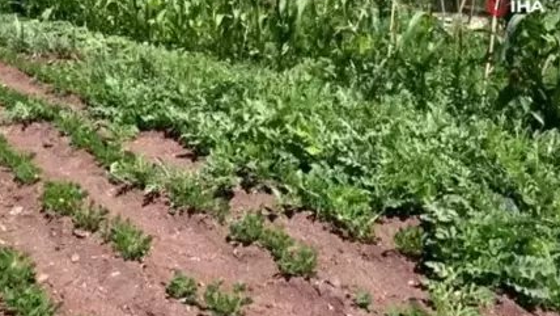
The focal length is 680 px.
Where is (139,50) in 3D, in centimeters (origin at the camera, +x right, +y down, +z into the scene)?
(-121, -92, 577)

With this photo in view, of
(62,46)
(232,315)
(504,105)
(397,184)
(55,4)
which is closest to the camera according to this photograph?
(232,315)

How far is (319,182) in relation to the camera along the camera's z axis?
3.34 metres

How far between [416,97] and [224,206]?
1.73m

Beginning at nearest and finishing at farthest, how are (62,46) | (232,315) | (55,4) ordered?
(232,315), (62,46), (55,4)

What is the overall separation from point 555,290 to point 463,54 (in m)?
2.81

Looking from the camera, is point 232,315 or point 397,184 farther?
point 397,184

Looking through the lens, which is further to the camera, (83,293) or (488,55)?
(488,55)

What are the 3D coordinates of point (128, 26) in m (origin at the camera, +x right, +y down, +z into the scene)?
(-1.63, -1.41, 7.20)

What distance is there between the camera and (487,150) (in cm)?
350

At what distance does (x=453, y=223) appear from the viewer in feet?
10.0

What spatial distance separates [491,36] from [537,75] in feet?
2.86

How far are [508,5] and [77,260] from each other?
3.24m

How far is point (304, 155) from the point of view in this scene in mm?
3593

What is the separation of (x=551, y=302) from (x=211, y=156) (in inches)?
70.6

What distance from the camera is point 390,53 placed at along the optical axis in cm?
467

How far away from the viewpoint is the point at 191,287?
9.09 feet

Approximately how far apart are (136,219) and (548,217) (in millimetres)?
1893

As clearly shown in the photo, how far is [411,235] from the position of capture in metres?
3.07

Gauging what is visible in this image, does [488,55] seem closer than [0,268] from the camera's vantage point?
No

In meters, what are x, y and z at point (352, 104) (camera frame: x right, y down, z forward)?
(0.43, -0.32, 4.09)

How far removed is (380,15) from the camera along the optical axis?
5377mm

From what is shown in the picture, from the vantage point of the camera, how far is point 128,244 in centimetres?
300
